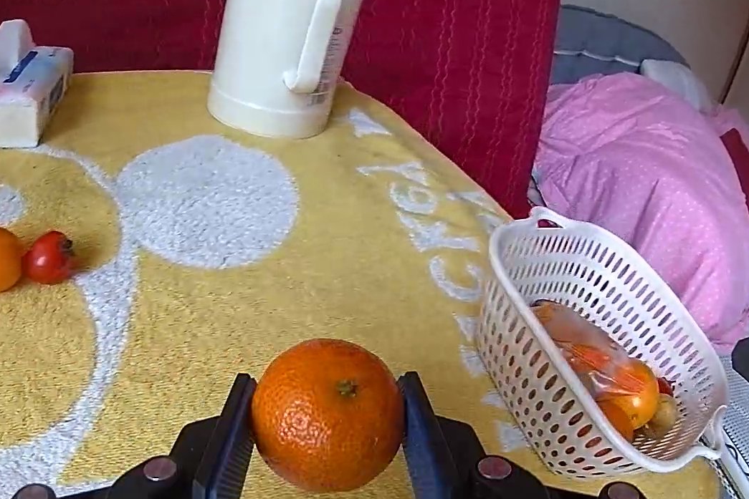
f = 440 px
**Question:** Drag the white basket at (580, 266) horizontally toward the nearest side edge of the frame. Which of its sides is at the back, right or left?
A) right
B) left
**Answer:** B

**Question:** In a mirrored copy of this image, which would be further left, the orange at (329, 401) or the small red fruit at (50, 263)?
A) the small red fruit
B) the orange
**Answer:** B

**Question:** Moving sideways, through which edge could the white basket at (580, 266) leave the frame after the shorter trip: left or right?
A) left
B) right
**Answer:** B

**Question:** In a pixel editor, which arrow, left or right, would you hold to drag a marker placed on the orange at (329, 401) over to the small red fruit at (50, 263)?
A) right
B) left
**Answer:** B

